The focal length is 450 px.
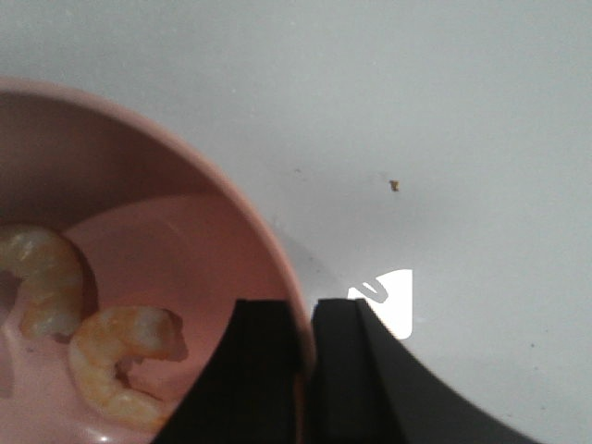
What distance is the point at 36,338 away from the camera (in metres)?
0.145

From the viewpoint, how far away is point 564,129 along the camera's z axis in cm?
15.4

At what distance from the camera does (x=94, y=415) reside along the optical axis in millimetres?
148

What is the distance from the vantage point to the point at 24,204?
13.8 cm

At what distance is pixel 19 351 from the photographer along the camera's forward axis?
146 mm

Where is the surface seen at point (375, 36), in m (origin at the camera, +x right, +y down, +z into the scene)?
(0.024, -0.056, 0.145)

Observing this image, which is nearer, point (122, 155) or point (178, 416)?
point (178, 416)

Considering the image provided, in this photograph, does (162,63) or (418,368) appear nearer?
(418,368)

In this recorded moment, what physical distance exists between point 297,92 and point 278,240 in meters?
0.048

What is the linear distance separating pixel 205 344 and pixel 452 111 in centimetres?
11.1

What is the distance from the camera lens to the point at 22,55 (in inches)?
5.45

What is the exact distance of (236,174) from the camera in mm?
146

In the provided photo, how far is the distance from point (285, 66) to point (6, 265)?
105 millimetres

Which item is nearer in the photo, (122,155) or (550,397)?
(122,155)

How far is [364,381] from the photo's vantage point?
0.081 metres

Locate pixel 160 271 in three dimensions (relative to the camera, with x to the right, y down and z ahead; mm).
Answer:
(-45, 19, 147)

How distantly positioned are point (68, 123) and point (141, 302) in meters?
0.059

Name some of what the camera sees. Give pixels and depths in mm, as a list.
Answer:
- bowl (236,208): 145 mm
